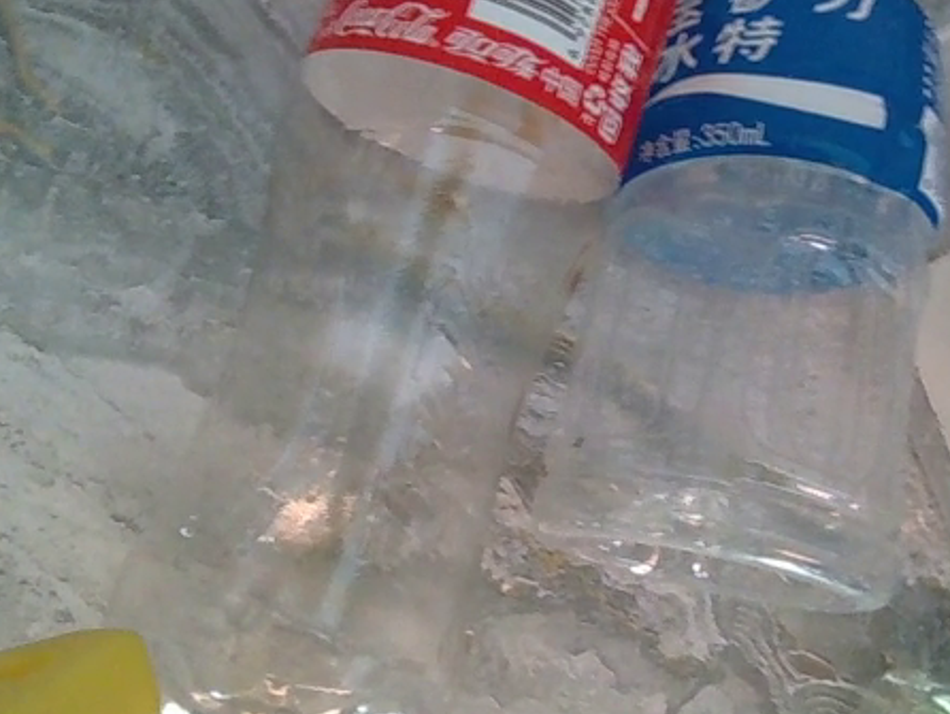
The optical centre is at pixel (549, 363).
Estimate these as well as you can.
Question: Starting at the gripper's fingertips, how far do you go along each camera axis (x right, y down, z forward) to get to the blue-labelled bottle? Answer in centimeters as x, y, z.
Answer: (3.6, -5.0, 5.1)

